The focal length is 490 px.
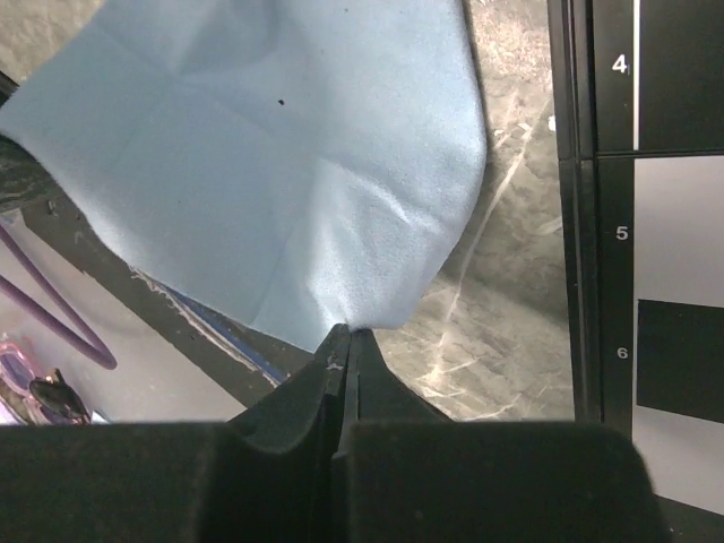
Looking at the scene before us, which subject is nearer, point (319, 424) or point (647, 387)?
point (319, 424)

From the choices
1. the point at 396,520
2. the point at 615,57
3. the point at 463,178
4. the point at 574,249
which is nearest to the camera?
the point at 396,520

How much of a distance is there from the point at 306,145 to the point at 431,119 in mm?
41

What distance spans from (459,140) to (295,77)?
0.06m

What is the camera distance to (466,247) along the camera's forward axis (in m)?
0.16

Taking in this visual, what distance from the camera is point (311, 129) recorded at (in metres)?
0.15

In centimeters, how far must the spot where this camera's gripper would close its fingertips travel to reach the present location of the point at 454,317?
5.1

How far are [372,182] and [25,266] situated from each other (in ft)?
1.26

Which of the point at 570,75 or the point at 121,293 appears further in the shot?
the point at 121,293

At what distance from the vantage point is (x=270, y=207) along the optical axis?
15.5 cm

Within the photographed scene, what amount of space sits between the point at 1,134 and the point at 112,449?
12.3cm

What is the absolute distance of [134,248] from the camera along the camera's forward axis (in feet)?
0.45

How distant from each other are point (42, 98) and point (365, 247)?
0.10 metres

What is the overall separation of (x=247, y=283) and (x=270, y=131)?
0.05 metres

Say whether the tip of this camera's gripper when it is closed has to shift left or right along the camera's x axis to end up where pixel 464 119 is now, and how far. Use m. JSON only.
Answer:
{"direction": "right", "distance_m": 0.032}

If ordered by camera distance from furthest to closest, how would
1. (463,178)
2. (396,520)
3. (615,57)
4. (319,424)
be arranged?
(463,178), (615,57), (319,424), (396,520)

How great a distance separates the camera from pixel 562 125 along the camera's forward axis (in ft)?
0.35

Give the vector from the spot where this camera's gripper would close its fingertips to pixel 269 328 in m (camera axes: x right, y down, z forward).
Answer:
(-0.025, 0.000, 0.004)

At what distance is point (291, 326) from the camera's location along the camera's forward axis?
0.15m

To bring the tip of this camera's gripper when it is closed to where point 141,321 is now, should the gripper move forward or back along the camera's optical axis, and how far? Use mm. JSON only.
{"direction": "forward", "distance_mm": 192}

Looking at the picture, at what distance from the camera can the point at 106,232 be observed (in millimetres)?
136

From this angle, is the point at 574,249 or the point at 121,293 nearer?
the point at 574,249

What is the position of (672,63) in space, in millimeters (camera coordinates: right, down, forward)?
(58, -39, 90)

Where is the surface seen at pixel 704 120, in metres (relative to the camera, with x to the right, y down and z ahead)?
(0.066, -0.029, 0.092)

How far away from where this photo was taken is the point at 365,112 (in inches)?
5.76

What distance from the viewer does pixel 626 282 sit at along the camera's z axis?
0.12 meters

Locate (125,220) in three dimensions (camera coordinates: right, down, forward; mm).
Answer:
(-66, -14, 138)
